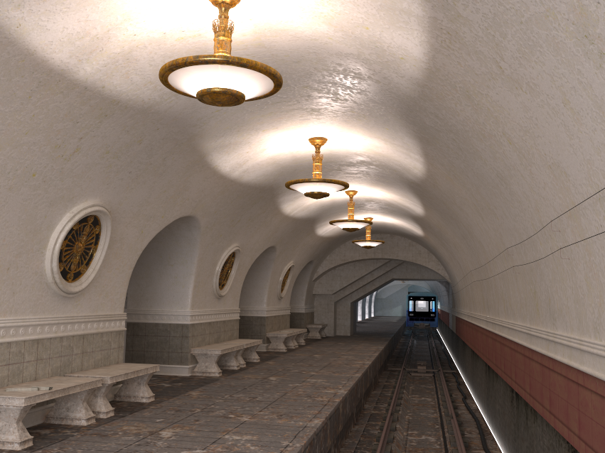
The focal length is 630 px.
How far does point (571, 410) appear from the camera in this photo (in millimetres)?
5413

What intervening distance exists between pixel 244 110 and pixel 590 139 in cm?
523

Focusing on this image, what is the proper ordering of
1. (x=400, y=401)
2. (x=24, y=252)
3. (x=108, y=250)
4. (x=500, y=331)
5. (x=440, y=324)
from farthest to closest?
(x=440, y=324), (x=400, y=401), (x=500, y=331), (x=108, y=250), (x=24, y=252)

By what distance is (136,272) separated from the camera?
12162mm

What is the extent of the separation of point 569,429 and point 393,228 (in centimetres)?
1612

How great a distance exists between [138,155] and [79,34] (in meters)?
2.64

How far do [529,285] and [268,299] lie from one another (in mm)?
11496

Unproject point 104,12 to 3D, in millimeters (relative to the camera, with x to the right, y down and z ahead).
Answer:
(-1630, -1767, 5214)

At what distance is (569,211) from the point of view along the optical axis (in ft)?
15.4

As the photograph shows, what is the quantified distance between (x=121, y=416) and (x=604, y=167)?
6.30 m

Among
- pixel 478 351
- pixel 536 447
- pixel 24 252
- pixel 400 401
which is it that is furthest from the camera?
pixel 400 401

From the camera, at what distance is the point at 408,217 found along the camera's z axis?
17.2 meters

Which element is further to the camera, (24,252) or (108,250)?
(108,250)

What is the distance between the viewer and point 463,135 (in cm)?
652

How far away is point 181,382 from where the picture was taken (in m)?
10.9

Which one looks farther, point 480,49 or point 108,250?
point 108,250

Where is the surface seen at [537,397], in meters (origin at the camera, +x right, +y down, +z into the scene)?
(2.60, 1.89, 6.97)

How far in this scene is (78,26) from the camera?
5.25 m

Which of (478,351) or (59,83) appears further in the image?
(478,351)

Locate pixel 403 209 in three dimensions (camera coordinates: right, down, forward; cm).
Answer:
(253, -44, 1587)

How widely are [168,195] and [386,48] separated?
477 centimetres

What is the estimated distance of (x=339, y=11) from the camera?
526cm

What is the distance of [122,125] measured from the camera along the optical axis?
7.07m
